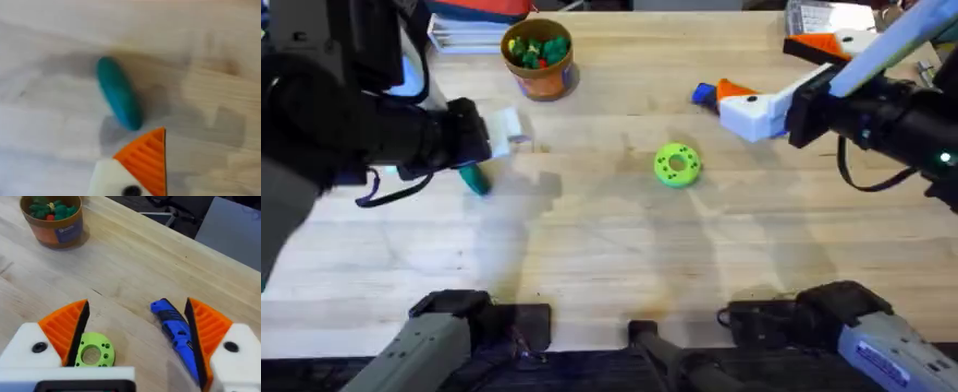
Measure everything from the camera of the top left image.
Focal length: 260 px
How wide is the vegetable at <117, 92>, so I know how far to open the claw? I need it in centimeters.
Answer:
About 3.2cm
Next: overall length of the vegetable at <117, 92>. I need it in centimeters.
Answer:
About 8.8cm
